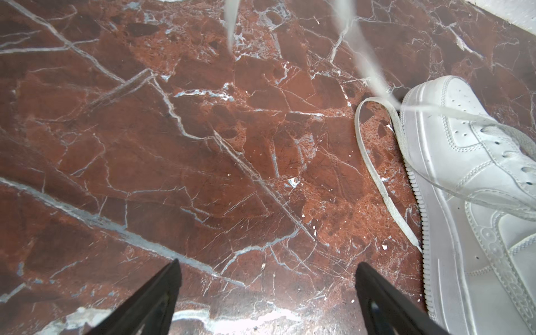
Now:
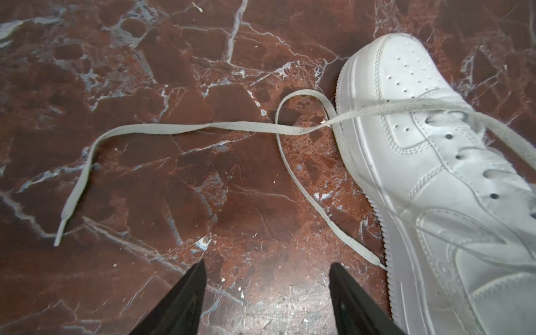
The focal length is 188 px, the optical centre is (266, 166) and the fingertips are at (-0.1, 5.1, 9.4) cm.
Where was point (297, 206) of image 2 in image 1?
[363, 180]
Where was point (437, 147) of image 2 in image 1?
[488, 148]
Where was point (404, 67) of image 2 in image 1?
[464, 96]
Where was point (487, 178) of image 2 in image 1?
[524, 172]
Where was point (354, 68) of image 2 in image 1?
[422, 91]
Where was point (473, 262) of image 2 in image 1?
[512, 226]
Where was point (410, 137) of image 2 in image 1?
[467, 140]
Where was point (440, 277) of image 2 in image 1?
[483, 241]
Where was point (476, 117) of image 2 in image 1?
[514, 137]
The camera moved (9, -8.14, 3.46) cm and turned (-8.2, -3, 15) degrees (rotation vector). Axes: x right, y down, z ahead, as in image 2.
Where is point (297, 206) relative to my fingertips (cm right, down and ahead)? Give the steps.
Match in image 1: (363, 180)
Lens distortion: small
Without the rotation = (363, 180) rotated by (8.2, 3, -15) degrees = (373, 125)
Disparity in y = 125 - 206 = -81 px
Pixels from centre = 125 - 166 = -41 px
Depth = (focal length · move down - pixels from centre · move ahead) / disparity = (188 · (-8.14) - (-41) · 3.46) / (-81) = (-1530.32 - (-141.86)) / (-81) = -1388.46 / (-81) = 17.1 cm
Right of the camera ≈ 2.8 cm
Down from the camera ≈ 3.4 cm
From the fingertips = (right, down, depth) - fingertips = (2.8, 3.4, 17.1) - (-0.1, 5.1, 9.4) = (2.9, -1.7, 7.7) cm
Is that point where the fingertips would close? no
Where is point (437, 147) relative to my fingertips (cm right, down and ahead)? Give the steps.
Match in image 1: (488, 148)
Lens distortion: small
Without the rotation = (488, 148) rotated by (8.2, 3, -15) degrees = (508, 52)
Disparity in y = 52 - 147 = -95 px
Pixels from centre = 52 - 166 = -114 px
Depth = (focal length · move down - pixels from centre · move ahead) / disparity = (188 · (-8.14) - (-114) · 3.46) / (-95) = (-1530.32 - (-394.44)) / (-95) = -1135.88 / (-95) = 12.0 cm
Right of the camera = (x - centre x) · depth / focal length = (437 - 266) · 12.0 / 188 = 10.9 cm
Down from the camera = (y - centre y) · depth / focal length = (147 - 166) · 12.0 / 188 = -1.2 cm
From the fingertips = (right, down, depth) - fingertips = (10.9, -1.2, 12.0) - (-0.1, 5.1, 9.4) = (11.0, -6.3, 2.6) cm
Is that point where the fingertips would close? no
